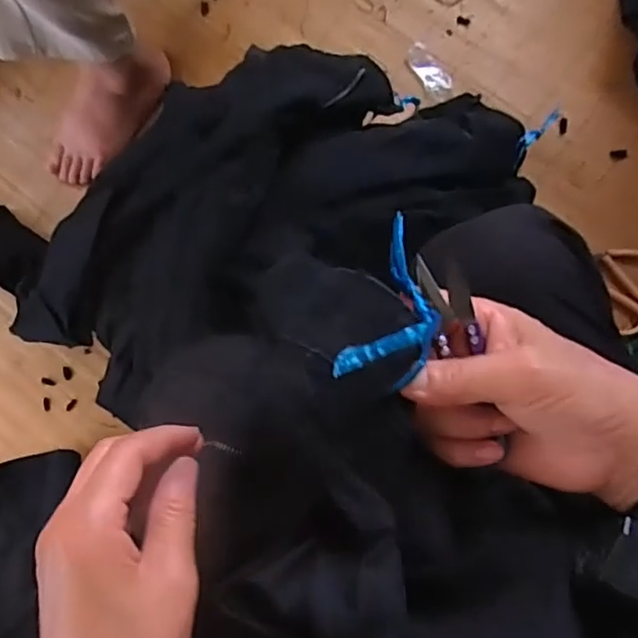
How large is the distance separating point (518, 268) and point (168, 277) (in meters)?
0.399

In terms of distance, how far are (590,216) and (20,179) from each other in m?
0.805

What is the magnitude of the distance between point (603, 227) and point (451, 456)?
0.650m

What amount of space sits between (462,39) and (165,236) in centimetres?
50.9

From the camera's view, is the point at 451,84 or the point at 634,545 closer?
the point at 634,545

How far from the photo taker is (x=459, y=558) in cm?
26.6

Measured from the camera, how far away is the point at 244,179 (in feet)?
2.230

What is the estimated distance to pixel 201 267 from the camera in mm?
659

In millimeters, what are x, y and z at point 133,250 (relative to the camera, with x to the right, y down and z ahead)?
(-214, -76, 692)

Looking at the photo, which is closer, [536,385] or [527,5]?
[536,385]

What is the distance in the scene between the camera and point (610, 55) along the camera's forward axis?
85.7cm

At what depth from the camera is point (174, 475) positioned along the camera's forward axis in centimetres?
25.8

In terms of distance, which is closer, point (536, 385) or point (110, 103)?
point (536, 385)

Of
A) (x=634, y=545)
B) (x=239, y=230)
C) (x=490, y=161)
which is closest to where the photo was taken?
(x=634, y=545)

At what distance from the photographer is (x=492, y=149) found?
29.41 inches

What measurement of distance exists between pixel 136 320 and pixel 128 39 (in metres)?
0.387

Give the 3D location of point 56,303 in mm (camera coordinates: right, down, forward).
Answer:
(-322, -17, 727)

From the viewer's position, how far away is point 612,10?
86.4cm

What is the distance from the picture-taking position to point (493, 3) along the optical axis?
89.2 centimetres

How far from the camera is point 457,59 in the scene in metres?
0.881

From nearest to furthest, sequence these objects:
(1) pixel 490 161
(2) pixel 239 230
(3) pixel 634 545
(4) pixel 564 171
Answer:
(3) pixel 634 545, (2) pixel 239 230, (1) pixel 490 161, (4) pixel 564 171

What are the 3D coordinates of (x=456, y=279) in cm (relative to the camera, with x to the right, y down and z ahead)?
(6.0, -1.6, 27.7)

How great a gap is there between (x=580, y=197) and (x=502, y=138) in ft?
0.502
